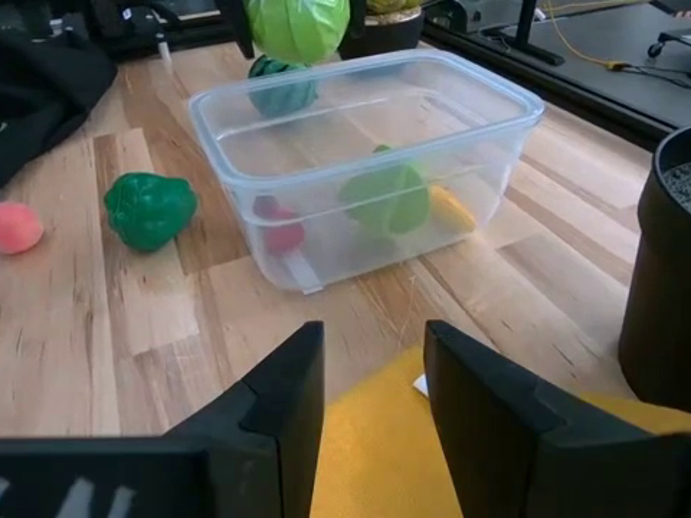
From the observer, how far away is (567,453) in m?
0.052

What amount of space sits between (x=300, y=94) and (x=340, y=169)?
119 millimetres

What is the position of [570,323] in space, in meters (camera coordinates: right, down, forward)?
(0.117, 0.033, 0.246)

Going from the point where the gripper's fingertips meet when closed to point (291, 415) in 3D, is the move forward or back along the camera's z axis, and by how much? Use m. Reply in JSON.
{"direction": "back", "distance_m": 0.044}

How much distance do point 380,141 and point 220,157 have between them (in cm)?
16.7

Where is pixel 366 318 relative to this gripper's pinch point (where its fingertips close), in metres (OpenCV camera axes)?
(0.003, 0.013, 0.141)

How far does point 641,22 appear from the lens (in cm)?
317.9

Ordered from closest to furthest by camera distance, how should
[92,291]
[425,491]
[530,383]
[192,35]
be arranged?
[530,383]
[425,491]
[92,291]
[192,35]

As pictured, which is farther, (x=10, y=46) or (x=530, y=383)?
(x=10, y=46)

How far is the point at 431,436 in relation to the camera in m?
0.180

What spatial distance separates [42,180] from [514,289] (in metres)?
0.362

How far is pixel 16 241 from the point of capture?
28.9cm

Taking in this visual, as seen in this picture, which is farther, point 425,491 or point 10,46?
point 10,46

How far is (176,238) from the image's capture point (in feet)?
1.004

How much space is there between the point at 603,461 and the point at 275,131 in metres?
0.290

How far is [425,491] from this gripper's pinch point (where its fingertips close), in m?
0.089

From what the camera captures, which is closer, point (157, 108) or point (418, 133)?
point (418, 133)

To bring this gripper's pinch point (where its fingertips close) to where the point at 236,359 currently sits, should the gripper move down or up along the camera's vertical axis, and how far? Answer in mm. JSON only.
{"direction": "down", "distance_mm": 31}

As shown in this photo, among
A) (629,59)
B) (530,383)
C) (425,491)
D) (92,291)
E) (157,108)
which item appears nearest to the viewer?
(530,383)

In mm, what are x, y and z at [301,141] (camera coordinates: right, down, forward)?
(-30, -81, 324)

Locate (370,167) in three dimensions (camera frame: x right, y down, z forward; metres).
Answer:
(0.011, -0.040, 0.207)

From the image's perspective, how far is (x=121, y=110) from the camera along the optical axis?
0.471 m

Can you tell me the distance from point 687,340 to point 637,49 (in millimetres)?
3297

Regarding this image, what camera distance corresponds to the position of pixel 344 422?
17.9 centimetres

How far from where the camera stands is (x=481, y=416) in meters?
0.074

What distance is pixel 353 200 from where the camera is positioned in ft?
0.734

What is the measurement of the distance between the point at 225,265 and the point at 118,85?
36.4cm
